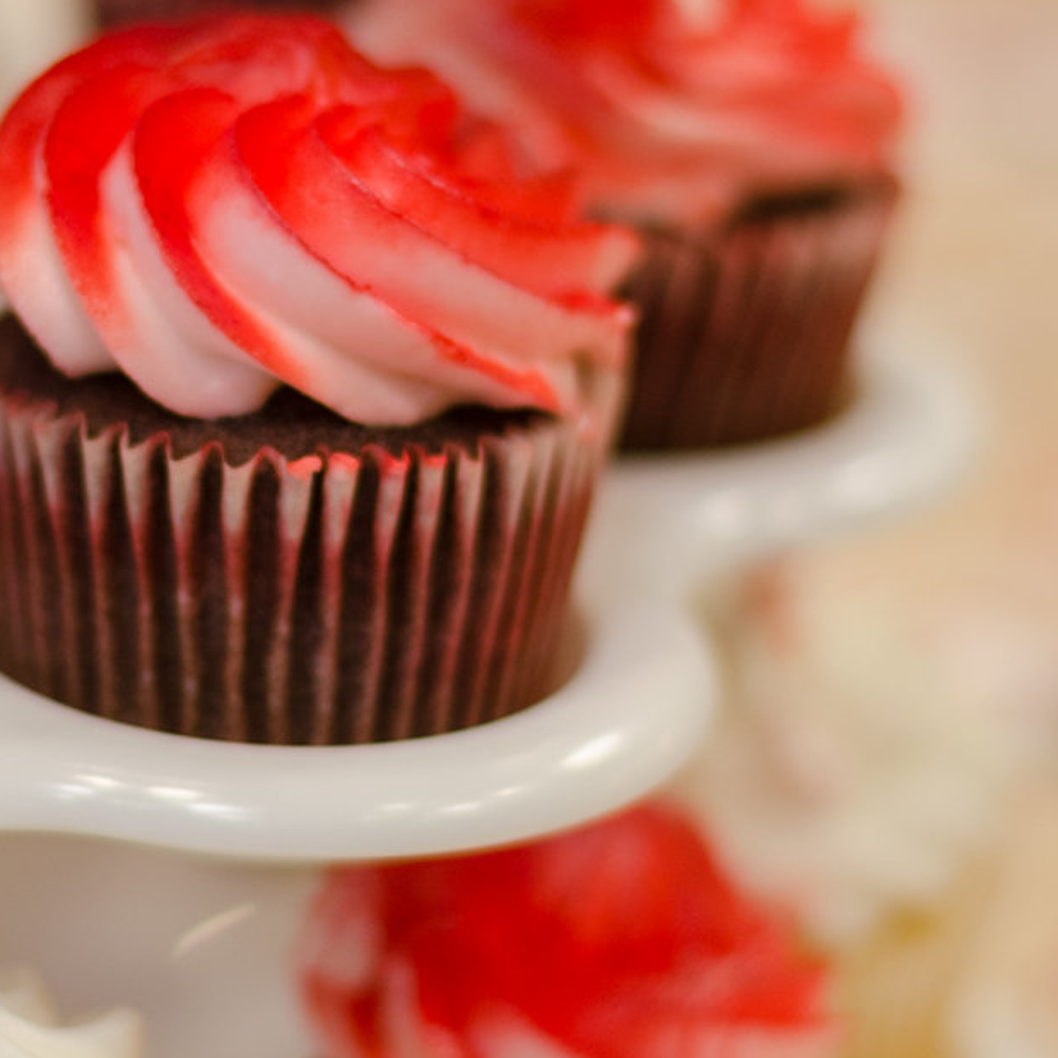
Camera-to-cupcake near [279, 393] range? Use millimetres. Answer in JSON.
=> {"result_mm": 419}
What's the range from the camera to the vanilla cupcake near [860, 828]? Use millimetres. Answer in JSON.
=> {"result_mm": 581}
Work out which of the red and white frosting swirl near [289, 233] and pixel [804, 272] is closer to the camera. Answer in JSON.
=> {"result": "red and white frosting swirl near [289, 233]"}
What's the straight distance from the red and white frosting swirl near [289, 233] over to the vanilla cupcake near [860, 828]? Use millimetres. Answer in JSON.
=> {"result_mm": 199}
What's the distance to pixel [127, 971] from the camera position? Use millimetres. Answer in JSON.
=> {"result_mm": 514}
